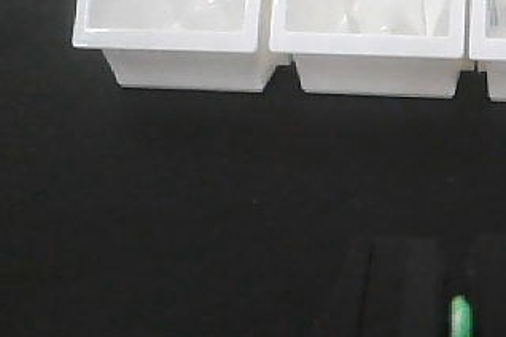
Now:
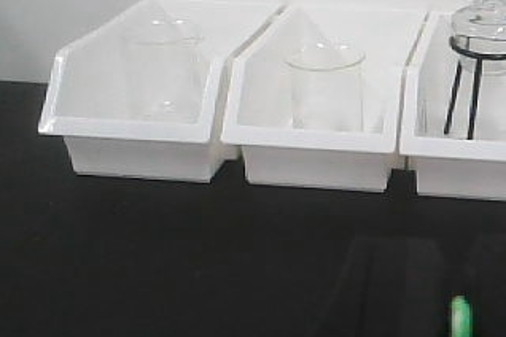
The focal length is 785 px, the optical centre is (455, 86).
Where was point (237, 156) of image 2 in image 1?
[290, 62]
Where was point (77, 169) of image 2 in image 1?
[120, 81]
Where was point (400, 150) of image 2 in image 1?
[468, 54]
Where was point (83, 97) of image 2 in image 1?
[117, 3]
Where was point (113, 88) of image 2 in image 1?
out of view
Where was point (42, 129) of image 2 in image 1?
[76, 43]
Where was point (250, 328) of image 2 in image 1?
[313, 266]
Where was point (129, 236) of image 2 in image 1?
[179, 158]
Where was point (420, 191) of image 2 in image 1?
[493, 96]
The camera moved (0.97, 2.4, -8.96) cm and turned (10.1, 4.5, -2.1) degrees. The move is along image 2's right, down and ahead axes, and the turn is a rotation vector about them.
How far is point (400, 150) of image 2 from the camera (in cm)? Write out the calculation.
Same point in image 1: (468, 54)
Lens distortion: small
With the camera's turn undone = (468, 54) rotated by (-10.1, -4.5, 2.1) degrees = (405, 193)
Parallax in y = 193 - 150 = 43 px
Pixels from centre = 193 - 86 = 107 px
Depth = (focal length · move down - pixels from centre · move ahead) / parallax = (785 · 2.4 - 107 · (-8.96)) / 43 = (1884 - (-958.72)) / 43 = 2842.72 / 43 = 66.1 cm
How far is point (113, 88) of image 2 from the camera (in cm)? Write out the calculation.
Same point in image 1: out of view, so can't triangulate
Depth ≈ 76.8 cm
